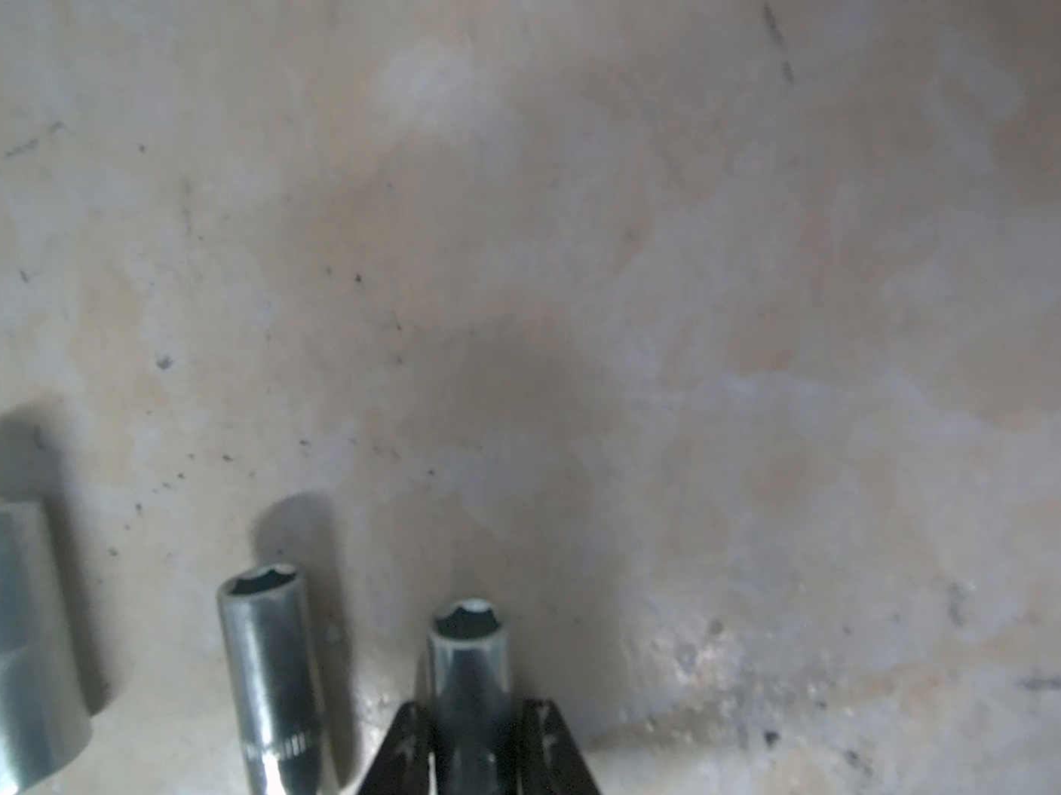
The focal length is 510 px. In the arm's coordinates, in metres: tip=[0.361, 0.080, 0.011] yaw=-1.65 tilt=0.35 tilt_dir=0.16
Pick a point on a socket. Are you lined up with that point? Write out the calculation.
Socket: at (470, 665)
Where the gripper would land: (461, 731)
Offset right in the image ~ 0.003 m
Offset up in the image ~ 0.018 m
Image right, in the arm's axes = (cos(yaw), sin(yaw)) = (cos(-1.65), sin(-1.65)) = (-0.079, -0.997)
Image up, in the arm's axes = (-sin(yaw), cos(yaw)) = (0.997, -0.079)
Move = offset right * image right + offset up * image up = 0.003 * (-0.079, -0.997) + 0.018 * (0.997, -0.079) = (0.018, -0.004) m
New position = tip + move = (0.361, 0.080) + (0.018, -0.004) = (0.379, 0.076) m
Length of the move = sqrt(0.018**2 + (-0.004)**2) = 0.018 m
Lined up (within 0.02 m)? 0.018 < 0.02, so yes
